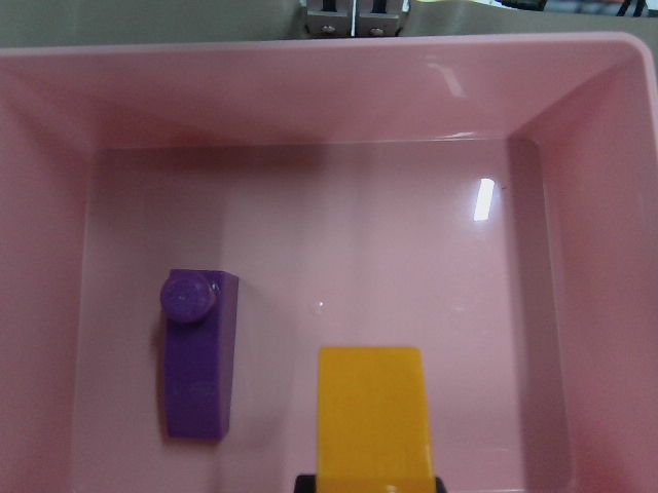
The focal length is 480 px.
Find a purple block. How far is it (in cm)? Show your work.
Location: (197, 298)
Edge pixels: (190, 438), (200, 271)
Span in pixels = sqrt((200 - 190)^2 + (438 - 271)^2) = 167 px
Actual span: about 9.4 cm
Depth = focal length * actual span / span in pixels = 480 * 9.4 / 167 = 27.0 cm
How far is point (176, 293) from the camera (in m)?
0.25
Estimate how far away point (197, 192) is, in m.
0.31
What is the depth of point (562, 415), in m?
0.28
